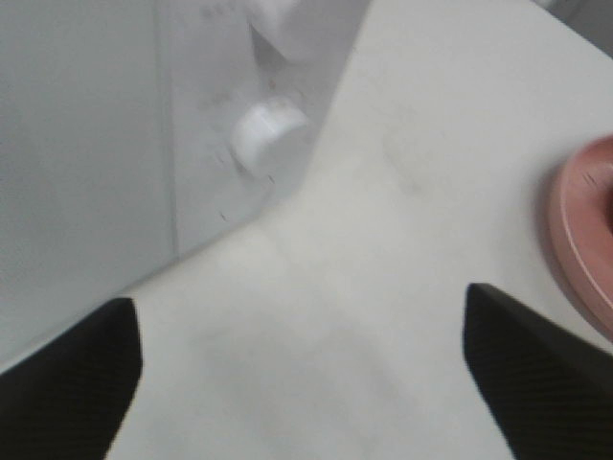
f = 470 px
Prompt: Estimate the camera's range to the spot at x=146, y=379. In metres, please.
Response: 0.260

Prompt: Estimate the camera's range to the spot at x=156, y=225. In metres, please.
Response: 0.233

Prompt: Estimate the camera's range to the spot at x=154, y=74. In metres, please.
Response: 0.157

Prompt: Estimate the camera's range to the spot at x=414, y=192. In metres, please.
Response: 0.368

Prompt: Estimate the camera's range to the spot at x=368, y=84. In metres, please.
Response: 0.431

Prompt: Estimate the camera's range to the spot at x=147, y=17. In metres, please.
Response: 0.139

